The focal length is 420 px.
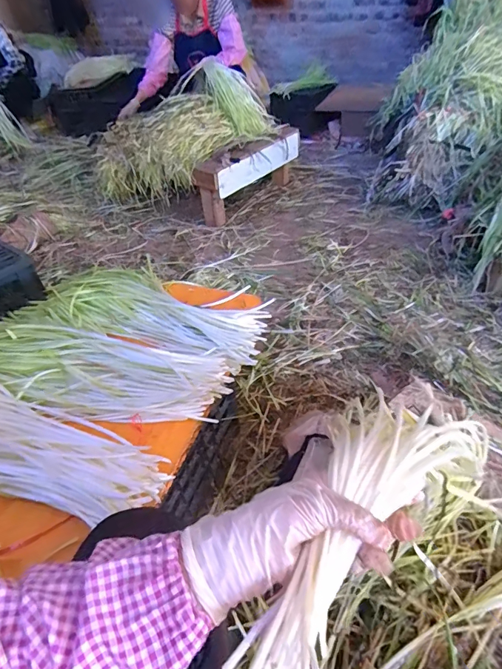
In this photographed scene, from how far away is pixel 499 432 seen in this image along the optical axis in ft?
2.633

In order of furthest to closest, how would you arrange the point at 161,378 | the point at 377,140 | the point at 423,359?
the point at 377,140
the point at 423,359
the point at 161,378

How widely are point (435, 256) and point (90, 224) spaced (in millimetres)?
1373

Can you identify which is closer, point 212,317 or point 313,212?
point 212,317

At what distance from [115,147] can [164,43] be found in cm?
90.7

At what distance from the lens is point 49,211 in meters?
1.774

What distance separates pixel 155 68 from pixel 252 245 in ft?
4.225

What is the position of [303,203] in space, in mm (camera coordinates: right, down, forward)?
(237, -586, 1866)

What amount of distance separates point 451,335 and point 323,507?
960 millimetres

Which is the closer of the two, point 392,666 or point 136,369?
point 392,666

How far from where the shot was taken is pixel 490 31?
1687mm

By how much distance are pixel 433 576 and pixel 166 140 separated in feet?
5.340

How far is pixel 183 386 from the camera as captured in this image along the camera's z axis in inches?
24.76

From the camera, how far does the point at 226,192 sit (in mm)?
1634

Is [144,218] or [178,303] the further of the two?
[144,218]

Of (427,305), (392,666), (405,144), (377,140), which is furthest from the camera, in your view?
(377,140)

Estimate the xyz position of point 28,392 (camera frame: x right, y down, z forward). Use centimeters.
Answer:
(-34.3, 9.0, 64.3)

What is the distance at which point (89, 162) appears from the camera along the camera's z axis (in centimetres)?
208.5

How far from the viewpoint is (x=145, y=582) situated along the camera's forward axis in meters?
0.297

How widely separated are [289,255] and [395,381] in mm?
669

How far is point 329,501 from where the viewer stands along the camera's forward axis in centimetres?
31.3

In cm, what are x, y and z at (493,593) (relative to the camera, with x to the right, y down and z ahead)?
(30.2, 32.3, 51.8)

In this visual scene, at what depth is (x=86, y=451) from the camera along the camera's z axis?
0.528 meters
